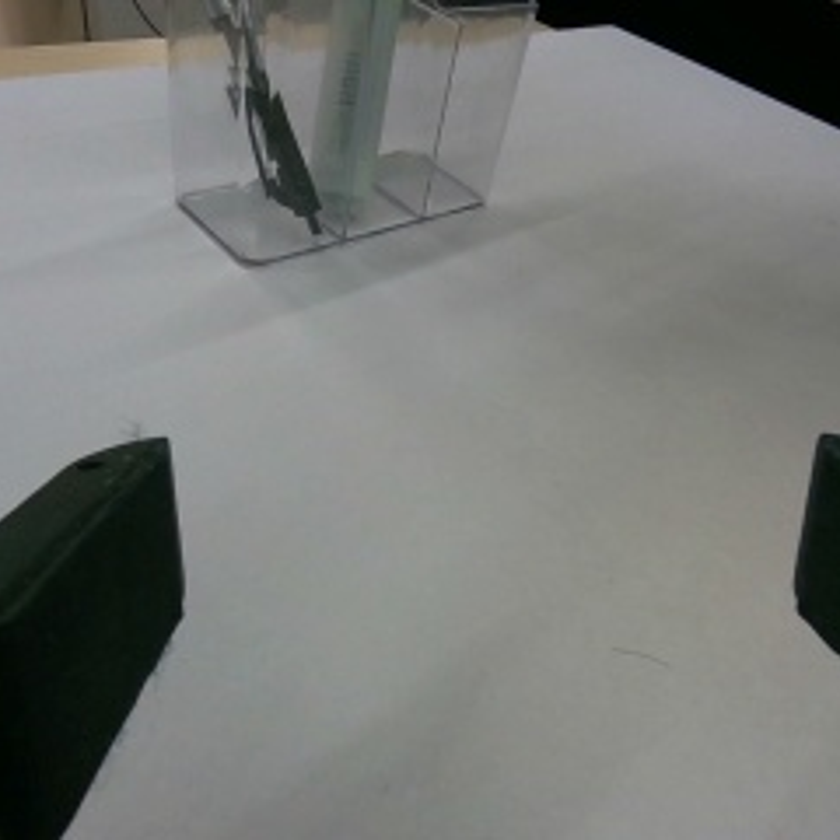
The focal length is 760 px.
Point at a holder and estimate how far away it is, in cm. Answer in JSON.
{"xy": [341, 96], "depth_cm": 25.5}
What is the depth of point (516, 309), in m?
0.288
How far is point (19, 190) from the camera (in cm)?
28.7
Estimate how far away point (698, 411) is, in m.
0.262
